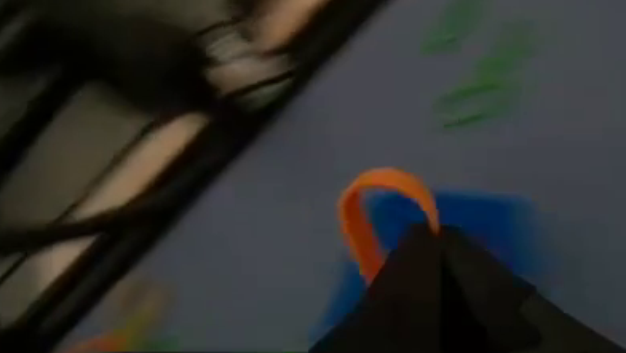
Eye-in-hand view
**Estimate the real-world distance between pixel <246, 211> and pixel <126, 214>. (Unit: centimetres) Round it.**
approximately 15 centimeters

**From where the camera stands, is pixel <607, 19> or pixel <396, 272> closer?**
pixel <396, 272>

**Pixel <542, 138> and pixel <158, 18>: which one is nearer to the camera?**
pixel <542, 138>

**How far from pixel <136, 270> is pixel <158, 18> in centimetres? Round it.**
approximately 29 centimeters

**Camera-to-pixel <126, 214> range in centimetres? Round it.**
approximately 61 centimeters

